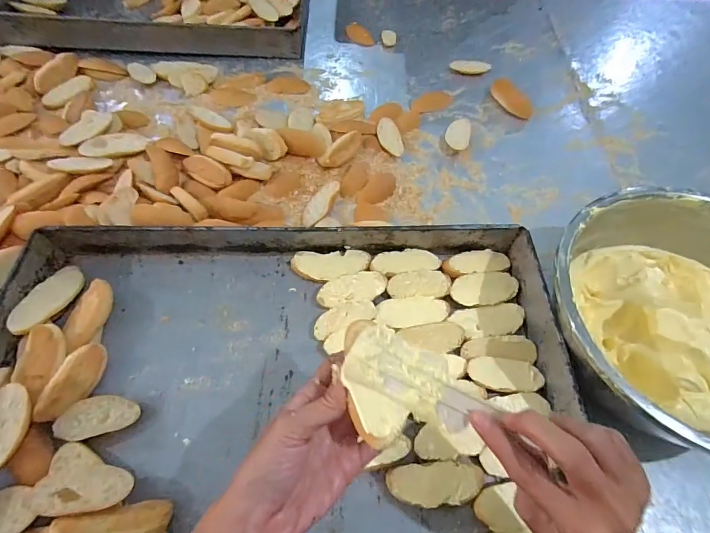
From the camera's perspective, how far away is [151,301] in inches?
20.02

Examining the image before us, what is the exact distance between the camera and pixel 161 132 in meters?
0.654

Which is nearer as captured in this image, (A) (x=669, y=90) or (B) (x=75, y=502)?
(B) (x=75, y=502)

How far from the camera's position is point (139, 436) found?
0.423 meters

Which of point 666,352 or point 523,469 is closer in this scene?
point 523,469

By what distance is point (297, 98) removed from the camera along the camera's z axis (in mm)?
715

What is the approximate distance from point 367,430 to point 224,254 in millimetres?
360

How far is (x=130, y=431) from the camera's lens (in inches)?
16.66

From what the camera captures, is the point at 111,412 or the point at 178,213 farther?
the point at 178,213

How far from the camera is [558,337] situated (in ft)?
1.383

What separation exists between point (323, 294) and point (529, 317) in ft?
0.837

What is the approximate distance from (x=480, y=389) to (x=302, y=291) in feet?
0.808

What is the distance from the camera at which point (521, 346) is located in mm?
457

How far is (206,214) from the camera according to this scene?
54.3 centimetres

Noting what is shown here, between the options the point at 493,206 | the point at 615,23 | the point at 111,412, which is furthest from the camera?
the point at 615,23

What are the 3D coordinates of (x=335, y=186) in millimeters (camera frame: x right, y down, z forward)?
(-30, -122, 598)

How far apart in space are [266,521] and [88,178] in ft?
1.793

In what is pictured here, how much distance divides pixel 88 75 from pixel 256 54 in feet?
1.008

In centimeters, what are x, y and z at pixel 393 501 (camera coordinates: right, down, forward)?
(3.9, 23.7, 39.6)

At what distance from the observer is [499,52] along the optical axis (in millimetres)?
797

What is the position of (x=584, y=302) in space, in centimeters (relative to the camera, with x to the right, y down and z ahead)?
(28.9, 4.5, 49.5)

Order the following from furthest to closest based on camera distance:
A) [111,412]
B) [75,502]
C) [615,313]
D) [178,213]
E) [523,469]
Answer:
[178,213] → [615,313] → [111,412] → [75,502] → [523,469]

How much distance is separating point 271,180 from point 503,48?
0.572m
